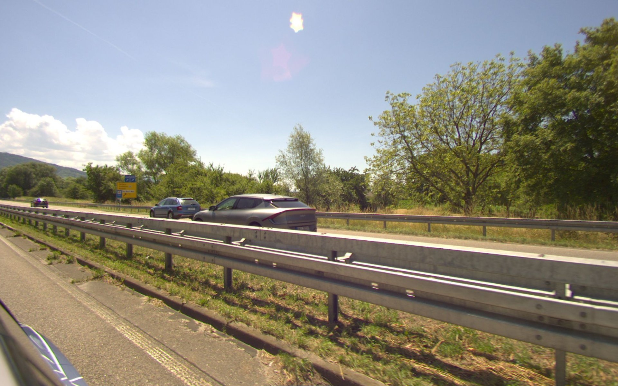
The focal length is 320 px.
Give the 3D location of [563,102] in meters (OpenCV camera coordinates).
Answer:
(10.81, -3.61, 13.40)

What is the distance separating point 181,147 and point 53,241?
44.1 m

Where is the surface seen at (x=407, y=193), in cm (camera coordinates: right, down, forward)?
(717, 12, 2233)

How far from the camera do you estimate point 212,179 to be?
32.6 m

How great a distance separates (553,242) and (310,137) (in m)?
17.2

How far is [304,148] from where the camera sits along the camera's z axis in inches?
1018

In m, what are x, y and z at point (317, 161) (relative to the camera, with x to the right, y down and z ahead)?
(1.05, -2.30, 24.71)

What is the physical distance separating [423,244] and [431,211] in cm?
488

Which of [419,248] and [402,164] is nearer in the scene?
[419,248]

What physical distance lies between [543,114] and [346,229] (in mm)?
12195

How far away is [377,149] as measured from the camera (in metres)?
22.4

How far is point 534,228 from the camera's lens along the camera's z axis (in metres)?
10.6

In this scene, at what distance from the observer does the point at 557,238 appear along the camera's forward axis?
38.1ft

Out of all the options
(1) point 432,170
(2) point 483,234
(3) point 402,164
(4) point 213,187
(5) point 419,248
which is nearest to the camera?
(5) point 419,248

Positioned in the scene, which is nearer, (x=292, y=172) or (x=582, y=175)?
(x=582, y=175)

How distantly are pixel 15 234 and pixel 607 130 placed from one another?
23302 millimetres

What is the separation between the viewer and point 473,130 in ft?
66.9

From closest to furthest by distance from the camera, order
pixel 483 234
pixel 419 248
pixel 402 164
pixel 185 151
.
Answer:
1. pixel 419 248
2. pixel 483 234
3. pixel 402 164
4. pixel 185 151

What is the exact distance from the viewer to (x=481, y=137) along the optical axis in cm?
2325

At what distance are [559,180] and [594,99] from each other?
3.13 m

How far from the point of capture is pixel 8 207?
22.2 m

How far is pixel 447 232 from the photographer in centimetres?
1331
